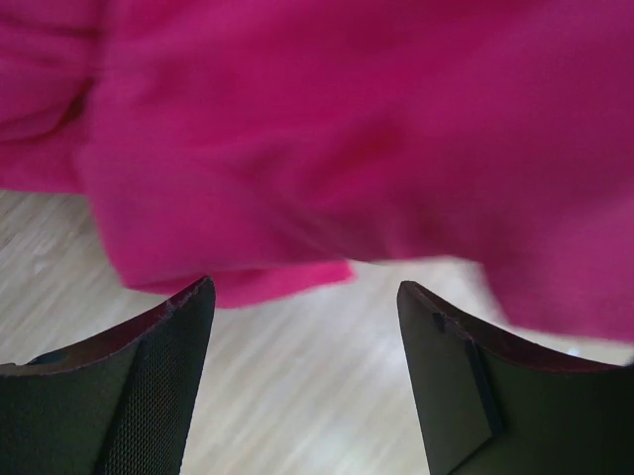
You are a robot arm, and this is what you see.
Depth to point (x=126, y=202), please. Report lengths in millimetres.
149 millimetres
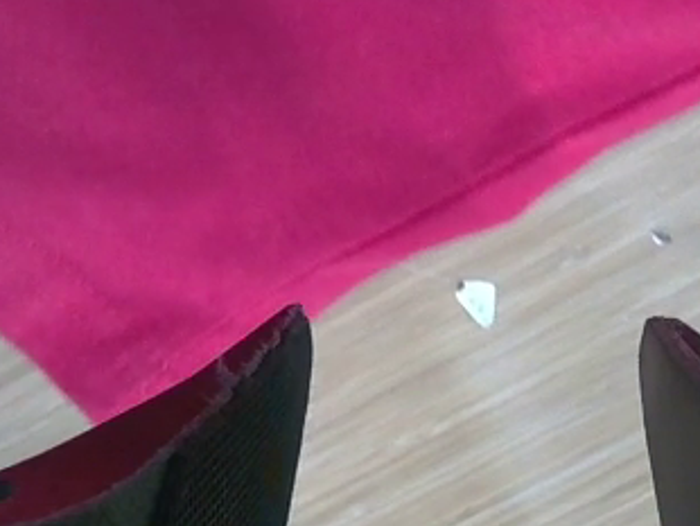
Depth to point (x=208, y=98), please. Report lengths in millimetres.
165 millimetres
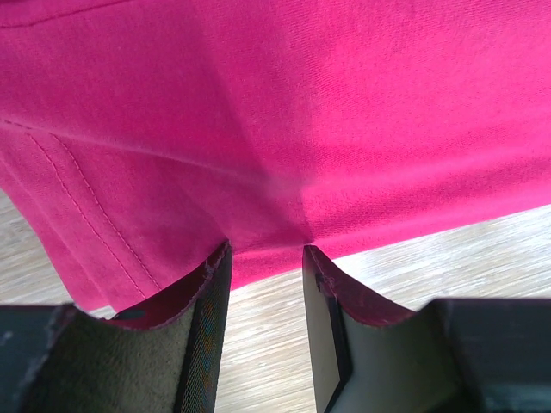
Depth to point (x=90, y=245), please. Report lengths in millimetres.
139 millimetres
